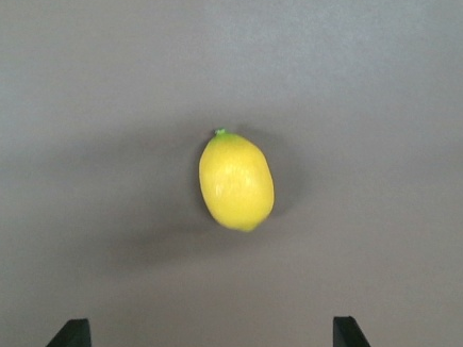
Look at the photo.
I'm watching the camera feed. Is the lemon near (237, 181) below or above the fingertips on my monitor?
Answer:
above
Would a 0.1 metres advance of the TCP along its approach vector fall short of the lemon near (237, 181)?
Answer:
yes
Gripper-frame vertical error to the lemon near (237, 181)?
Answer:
up 0.033 metres
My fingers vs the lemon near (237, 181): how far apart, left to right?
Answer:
right 0.011 metres
